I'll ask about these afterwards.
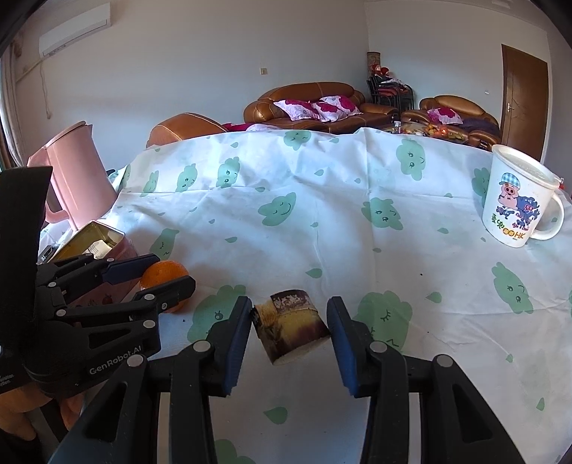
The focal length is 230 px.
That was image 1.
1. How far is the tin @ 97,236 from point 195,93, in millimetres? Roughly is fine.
2446
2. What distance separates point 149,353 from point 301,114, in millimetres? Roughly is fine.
2490
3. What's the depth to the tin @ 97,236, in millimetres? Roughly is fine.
266
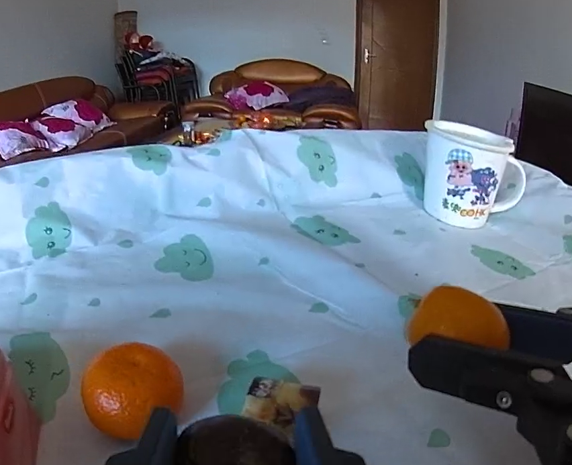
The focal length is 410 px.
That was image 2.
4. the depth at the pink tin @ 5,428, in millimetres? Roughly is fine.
120
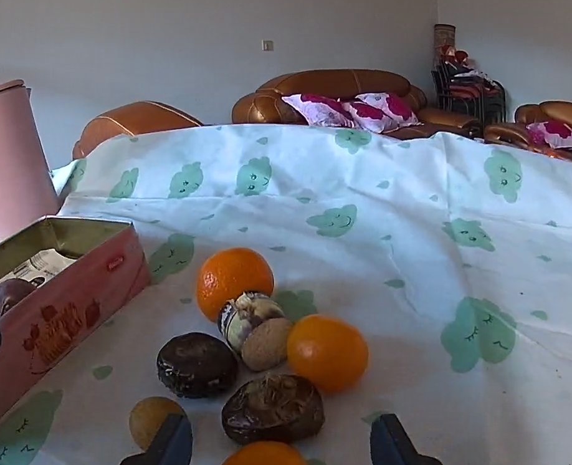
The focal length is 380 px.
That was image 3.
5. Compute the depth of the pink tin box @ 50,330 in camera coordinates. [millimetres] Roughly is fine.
197
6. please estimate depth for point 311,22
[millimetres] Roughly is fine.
3015
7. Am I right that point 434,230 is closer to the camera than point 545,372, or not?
no
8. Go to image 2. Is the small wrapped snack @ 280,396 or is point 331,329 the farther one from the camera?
point 331,329
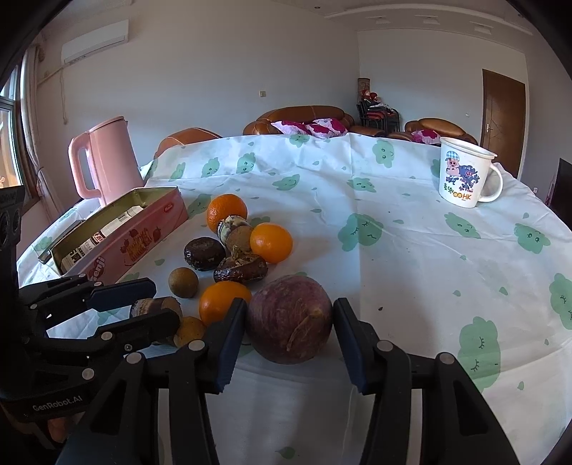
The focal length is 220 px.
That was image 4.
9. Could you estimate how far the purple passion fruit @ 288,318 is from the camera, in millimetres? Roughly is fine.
95
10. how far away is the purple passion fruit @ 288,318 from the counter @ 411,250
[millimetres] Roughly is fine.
157
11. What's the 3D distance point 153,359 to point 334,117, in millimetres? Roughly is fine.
3717
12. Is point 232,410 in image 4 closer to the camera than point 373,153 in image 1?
yes
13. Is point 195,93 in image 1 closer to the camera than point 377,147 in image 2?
no
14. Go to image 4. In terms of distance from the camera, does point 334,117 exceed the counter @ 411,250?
yes
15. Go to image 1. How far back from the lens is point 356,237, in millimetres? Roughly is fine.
206
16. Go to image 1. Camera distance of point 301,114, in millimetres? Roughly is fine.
2197
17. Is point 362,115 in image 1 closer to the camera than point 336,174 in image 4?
no
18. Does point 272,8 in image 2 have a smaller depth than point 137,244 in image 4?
no
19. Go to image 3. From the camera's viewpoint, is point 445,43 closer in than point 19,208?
no
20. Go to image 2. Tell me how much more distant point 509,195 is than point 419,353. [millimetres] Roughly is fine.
303
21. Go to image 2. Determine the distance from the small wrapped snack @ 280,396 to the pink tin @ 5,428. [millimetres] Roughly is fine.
114
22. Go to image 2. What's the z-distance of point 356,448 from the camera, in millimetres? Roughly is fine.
165
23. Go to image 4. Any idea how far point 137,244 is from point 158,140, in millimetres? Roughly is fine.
2440
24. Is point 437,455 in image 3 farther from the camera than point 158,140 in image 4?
no
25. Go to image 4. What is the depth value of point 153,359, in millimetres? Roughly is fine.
68
